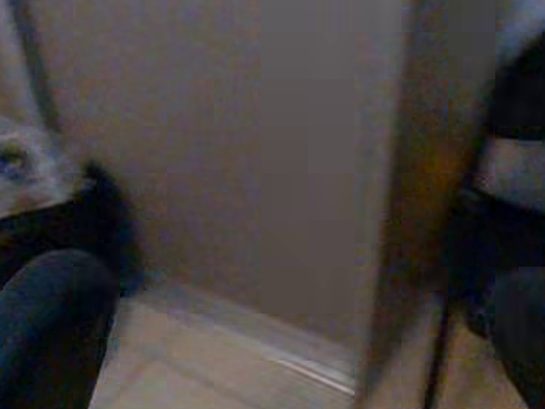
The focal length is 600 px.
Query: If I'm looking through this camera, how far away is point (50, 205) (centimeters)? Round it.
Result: Roughly 93cm
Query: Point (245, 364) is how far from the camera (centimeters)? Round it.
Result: Roughly 104cm
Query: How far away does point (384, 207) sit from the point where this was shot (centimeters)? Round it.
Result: Roughly 77cm
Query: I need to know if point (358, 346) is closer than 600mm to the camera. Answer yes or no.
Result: No
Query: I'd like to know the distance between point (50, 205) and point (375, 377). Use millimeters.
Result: Roughly 603mm
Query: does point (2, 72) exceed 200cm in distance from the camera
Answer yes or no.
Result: No
